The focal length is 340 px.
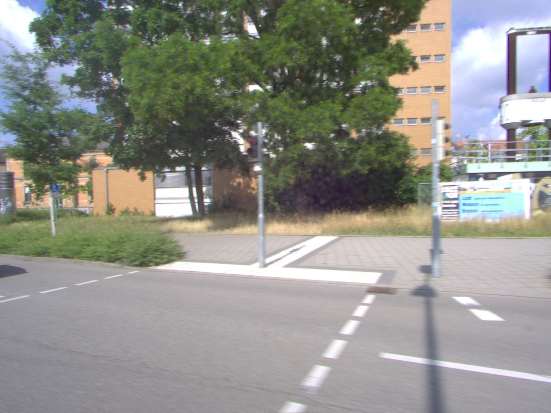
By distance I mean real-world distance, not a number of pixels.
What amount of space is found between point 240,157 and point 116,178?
22.7m

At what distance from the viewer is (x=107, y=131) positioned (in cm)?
1694

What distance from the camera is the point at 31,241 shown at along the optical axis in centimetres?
1154

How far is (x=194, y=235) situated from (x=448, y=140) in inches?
458

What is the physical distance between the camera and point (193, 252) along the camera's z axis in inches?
447

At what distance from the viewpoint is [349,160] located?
16.4m

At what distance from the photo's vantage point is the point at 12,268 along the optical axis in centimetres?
957

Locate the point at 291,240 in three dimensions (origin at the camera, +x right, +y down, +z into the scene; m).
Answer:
(0.63, 1.24, 12.83)

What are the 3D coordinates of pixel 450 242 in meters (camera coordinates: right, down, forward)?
(5.75, 1.13, 10.79)

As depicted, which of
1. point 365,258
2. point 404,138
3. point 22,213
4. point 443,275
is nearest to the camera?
point 443,275

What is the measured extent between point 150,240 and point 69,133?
644 centimetres

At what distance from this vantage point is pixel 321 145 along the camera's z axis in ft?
48.9

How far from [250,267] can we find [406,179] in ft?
53.5

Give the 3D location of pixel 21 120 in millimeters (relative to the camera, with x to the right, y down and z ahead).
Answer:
(-7922, -2565, 11051)

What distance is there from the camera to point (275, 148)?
15.4 metres

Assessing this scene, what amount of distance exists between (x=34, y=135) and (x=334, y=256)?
10167mm

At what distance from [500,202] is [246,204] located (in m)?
21.1

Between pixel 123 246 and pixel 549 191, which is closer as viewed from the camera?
pixel 123 246

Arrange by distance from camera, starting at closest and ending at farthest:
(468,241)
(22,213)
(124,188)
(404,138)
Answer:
(468,241), (404,138), (22,213), (124,188)

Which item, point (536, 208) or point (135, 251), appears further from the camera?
point (536, 208)

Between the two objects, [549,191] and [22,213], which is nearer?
[549,191]

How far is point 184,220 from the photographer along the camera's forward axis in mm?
21214

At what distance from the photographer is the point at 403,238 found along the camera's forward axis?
39.2 ft
